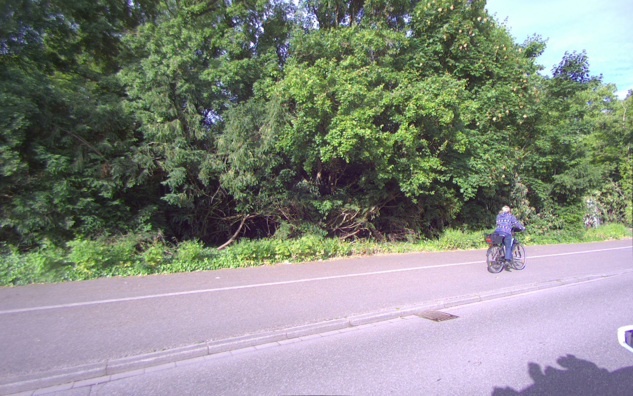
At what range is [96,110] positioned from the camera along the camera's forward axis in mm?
7939

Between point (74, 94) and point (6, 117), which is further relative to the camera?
point (74, 94)

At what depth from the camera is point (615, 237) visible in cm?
1737

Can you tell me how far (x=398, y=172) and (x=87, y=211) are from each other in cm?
907

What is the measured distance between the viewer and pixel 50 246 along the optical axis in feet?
24.5

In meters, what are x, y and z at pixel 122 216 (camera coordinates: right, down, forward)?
(-5.19, 0.42, 8.58)

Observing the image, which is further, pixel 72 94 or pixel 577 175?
pixel 577 175

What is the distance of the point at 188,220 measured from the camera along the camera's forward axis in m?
12.0

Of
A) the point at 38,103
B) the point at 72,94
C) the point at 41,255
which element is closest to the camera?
the point at 41,255

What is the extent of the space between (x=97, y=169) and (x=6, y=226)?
2.68 m

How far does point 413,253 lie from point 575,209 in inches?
520

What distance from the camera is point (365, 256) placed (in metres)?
9.37

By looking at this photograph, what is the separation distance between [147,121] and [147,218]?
259 centimetres

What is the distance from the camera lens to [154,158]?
873cm

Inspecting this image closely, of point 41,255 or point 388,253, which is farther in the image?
point 388,253

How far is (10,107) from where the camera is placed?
6792mm

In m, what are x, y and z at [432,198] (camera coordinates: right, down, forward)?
(4.77, -0.06, 13.67)

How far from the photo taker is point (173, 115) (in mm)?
8875

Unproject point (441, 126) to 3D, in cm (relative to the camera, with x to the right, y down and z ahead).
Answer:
(423, -244, 1117)

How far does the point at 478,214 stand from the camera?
15410mm

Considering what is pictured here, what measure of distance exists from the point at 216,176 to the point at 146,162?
185 centimetres

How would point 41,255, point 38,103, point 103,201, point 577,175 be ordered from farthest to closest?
point 577,175 → point 103,201 → point 38,103 → point 41,255

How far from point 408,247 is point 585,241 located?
10.2 metres
